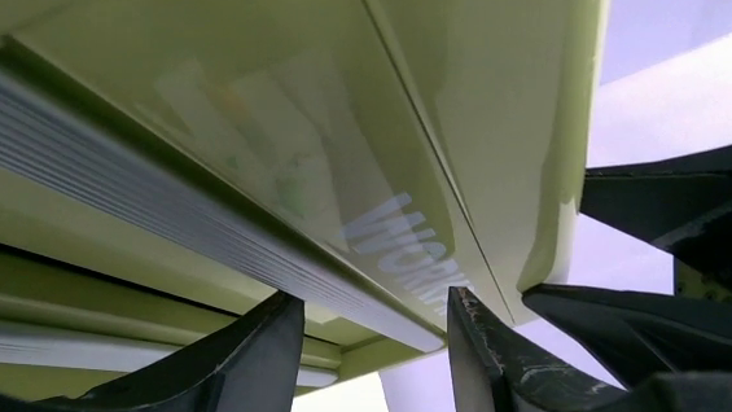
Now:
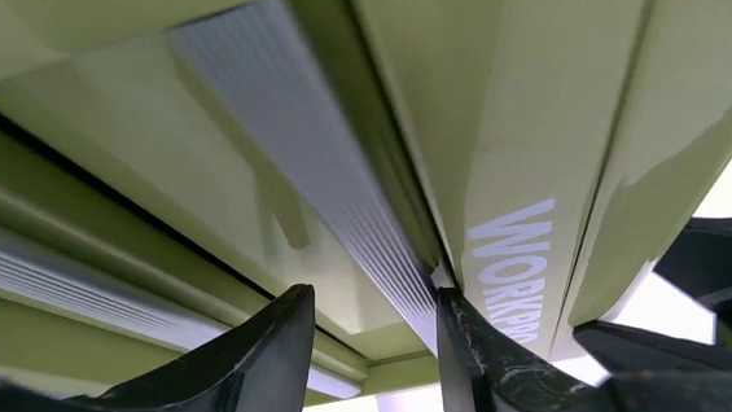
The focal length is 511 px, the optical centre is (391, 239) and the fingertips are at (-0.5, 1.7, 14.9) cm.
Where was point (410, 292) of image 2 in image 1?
[321, 289]
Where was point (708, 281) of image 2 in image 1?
[660, 223]
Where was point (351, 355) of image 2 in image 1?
[322, 345]
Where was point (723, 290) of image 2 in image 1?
[675, 231]
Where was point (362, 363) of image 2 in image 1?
[335, 350]
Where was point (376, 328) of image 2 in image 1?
[331, 319]
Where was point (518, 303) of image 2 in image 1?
[442, 284]
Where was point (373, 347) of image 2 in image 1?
[342, 334]
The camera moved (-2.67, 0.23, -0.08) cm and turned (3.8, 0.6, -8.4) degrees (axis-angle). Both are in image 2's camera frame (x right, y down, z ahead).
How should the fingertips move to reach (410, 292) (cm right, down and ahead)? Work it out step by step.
In image 1: (321, 289)
Lens distortion: small
Without the rotation = (321, 289) rotated by (-3.8, -0.6, 8.4) degrees = (306, 312)
Disparity in x = 306 - 410 = -104 px
Pixels from centre = 306 - 391 = -85 px
Depth = (focal length * move right - pixels from centre * move ahead) / disparity = (511 * (-2.67) - (-85) * (-0.08)) / (-104) = (-1364.37 - 6.8) / (-104) = -1371.17 / (-104) = 13.2 cm
Right of the camera = (x - centre x) * depth / focal length = (410 - 391) * 13.2 / 511 = 0.5 cm
Down from the camera = (y - centre y) * depth / focal length = (292 - 239) * 13.2 / 511 = 1.4 cm
Offset = (right, down, depth) - fingertips = (0.5, 1.4, 13.2) - (-0.5, 1.7, 14.9) = (1.0, -0.3, -1.7) cm
Would closing now pinch that exact spot? maybe
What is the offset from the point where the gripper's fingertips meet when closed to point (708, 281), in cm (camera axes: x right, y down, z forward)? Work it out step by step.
In image 1: (660, 223)
Lens distortion: small
Without the rotation = (660, 223) rotated by (-3.8, -0.6, 8.4) degrees = (651, 296)
Disparity in x = 651 - 708 = -57 px
Pixels from centre = 651 - 391 = 260 px
Depth = (focal length * move right - pixels from centre * move ahead) / disparity = (511 * (-2.67) - 260 * (-0.08)) / (-57) = (-1364.37 - (-20.8)) / (-57) = -1343.57 / (-57) = 23.6 cm
Right of the camera = (x - centre x) * depth / focal length = (708 - 391) * 23.6 / 511 = 14.6 cm
Down from the camera = (y - centre y) * depth / focal length = (281 - 239) * 23.6 / 511 = 1.9 cm
Offset = (right, down, depth) - fingertips = (14.6, 1.9, 23.6) - (-0.5, 1.7, 14.9) = (15.1, 0.2, 8.7) cm
Would closing now pinch that exact spot? no
